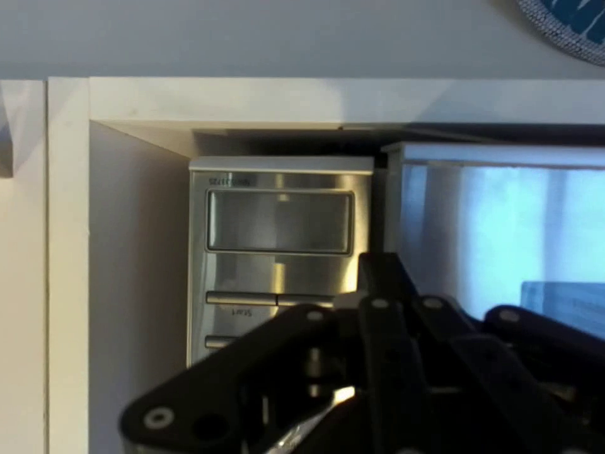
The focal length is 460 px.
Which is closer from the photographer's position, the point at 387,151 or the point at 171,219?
the point at 387,151

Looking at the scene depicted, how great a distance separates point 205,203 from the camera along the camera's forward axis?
21.6cm

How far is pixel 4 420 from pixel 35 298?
0.195 ft

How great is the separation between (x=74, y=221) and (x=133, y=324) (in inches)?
2.75

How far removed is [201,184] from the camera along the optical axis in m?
0.215

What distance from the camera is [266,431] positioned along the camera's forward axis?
0.106 m

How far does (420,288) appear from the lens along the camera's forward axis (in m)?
0.206

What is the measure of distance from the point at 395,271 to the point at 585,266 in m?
0.112

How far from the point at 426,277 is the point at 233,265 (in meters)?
0.088

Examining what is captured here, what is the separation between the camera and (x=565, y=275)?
0.209m

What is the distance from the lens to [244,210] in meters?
0.216

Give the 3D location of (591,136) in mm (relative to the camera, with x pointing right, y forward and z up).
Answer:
(131, 213, 41)

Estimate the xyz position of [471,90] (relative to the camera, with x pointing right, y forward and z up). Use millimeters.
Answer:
(72, 198, 58)

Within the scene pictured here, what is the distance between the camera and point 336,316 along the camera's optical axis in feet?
0.416

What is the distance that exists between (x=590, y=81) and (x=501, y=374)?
160 millimetres

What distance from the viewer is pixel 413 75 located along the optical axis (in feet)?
1.898

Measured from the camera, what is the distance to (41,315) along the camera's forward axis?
0.209m

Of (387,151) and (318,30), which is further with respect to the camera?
(318,30)

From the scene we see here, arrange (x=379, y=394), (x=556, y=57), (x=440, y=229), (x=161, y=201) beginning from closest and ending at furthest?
(x=379, y=394), (x=440, y=229), (x=161, y=201), (x=556, y=57)

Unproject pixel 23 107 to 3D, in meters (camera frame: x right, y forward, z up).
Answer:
(-0.125, 0.205, 0.053)

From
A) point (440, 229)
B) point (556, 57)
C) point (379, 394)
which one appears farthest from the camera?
point (556, 57)

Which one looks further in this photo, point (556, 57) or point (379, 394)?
point (556, 57)
